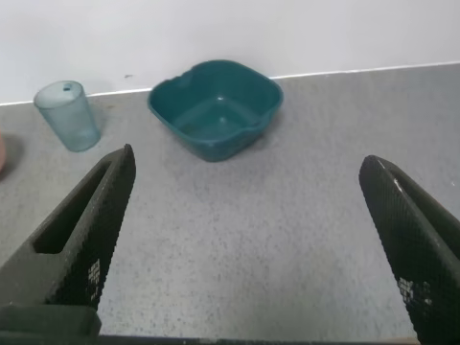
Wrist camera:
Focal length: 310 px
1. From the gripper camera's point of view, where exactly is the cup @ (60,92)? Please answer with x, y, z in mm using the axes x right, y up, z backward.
[-297, 155, -574]
